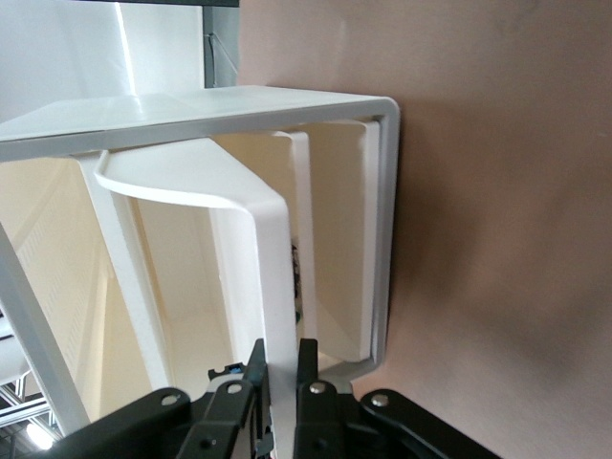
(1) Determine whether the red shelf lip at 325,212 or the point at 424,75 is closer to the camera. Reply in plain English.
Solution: I can't tell, because I don't see any red shelf lip.
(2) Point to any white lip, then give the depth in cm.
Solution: 273,288, 13.2 cm
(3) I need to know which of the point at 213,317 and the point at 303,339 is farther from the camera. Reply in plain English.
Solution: I'd go with the point at 213,317.
